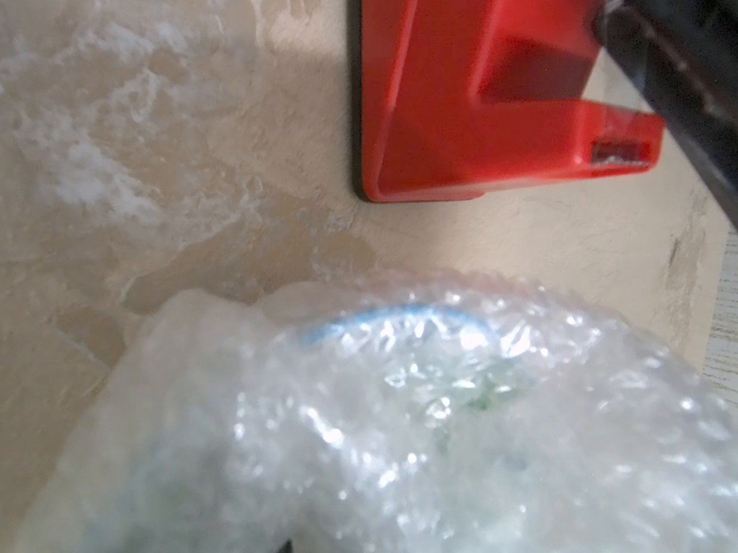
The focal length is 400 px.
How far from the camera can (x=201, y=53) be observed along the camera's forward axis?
0.095 metres

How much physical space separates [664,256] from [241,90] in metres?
0.326

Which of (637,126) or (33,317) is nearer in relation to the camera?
(33,317)

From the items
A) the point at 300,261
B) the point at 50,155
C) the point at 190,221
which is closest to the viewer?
the point at 50,155

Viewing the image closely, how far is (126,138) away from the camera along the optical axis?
0.088 metres

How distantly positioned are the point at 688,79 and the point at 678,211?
271mm

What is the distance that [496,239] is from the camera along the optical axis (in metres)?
0.181

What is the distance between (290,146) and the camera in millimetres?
114

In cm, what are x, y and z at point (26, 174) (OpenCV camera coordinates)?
(-7.1, -2.0, 7.7)

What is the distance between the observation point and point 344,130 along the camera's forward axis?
0.124m

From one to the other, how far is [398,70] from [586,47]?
0.157 ft

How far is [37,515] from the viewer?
0.086 m

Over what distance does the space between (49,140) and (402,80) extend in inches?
3.42

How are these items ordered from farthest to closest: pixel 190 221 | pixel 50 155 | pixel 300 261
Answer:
pixel 300 261
pixel 190 221
pixel 50 155

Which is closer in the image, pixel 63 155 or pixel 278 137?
pixel 63 155

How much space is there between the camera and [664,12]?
8.4 centimetres

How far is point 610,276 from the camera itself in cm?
26.7

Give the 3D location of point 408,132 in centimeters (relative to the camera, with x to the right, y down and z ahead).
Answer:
(1.0, -3.7, 11.6)

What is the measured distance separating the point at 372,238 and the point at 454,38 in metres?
0.058

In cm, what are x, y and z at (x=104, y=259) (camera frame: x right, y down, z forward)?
(-6.2, -0.4, 8.9)

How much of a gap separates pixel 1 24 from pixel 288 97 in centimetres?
6.2

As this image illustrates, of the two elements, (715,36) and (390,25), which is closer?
(715,36)

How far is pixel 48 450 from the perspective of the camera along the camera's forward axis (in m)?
0.087
